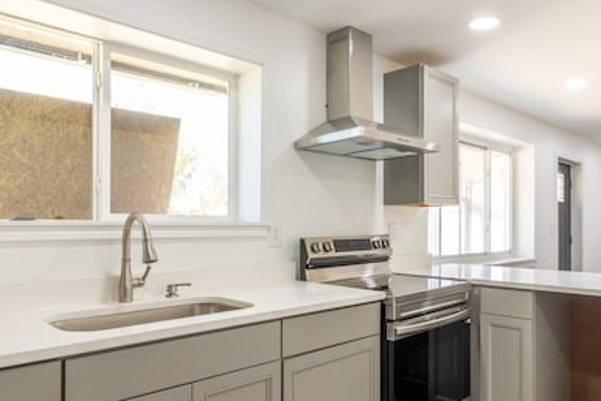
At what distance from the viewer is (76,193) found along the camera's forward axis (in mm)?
2129

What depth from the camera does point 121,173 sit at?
2279 mm

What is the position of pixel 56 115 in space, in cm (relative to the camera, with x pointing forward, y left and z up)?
(210, 102, 36)

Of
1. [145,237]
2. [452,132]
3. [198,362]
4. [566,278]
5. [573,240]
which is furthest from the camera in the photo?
[573,240]

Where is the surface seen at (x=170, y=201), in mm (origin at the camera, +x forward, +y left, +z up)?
(2447, 636, -2)

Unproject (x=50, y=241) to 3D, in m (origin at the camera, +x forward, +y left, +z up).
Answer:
(1.89, 0.93, -0.15)

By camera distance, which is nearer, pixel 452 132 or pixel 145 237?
pixel 145 237

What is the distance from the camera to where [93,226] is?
201 centimetres

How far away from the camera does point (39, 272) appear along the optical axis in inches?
73.2

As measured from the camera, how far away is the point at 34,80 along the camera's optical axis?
2.06 meters

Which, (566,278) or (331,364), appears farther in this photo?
(566,278)

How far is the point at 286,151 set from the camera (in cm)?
273

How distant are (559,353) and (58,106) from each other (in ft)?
9.38

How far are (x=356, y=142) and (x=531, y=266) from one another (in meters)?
3.38

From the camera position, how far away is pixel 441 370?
2524 mm

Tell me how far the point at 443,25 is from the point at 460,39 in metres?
0.26

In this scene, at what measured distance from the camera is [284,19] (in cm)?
274

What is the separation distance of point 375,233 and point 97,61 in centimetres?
192

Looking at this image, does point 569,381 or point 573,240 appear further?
point 573,240

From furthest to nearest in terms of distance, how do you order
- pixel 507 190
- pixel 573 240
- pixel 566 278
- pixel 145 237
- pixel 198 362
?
pixel 573 240, pixel 507 190, pixel 566 278, pixel 145 237, pixel 198 362

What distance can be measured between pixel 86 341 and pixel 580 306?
2.70 meters

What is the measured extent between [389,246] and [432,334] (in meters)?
0.85

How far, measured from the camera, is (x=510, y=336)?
8.59 ft
